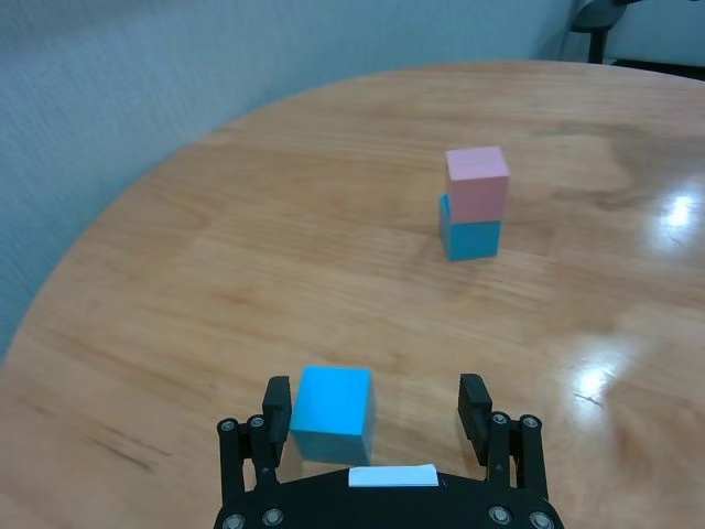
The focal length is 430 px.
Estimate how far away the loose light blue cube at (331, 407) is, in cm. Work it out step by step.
Physical size ≈ 4.1 cm
Endpoints: (329, 462), (334, 366)
Size in the image = √((334 − 329)² + (462 − 366)²) = 96 px
Distance = focal length × physical size / size in the image = 430 × 4.1 / 96 = 18.4 cm
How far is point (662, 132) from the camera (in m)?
0.34
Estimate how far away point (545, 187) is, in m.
0.31
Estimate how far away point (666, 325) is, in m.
0.21
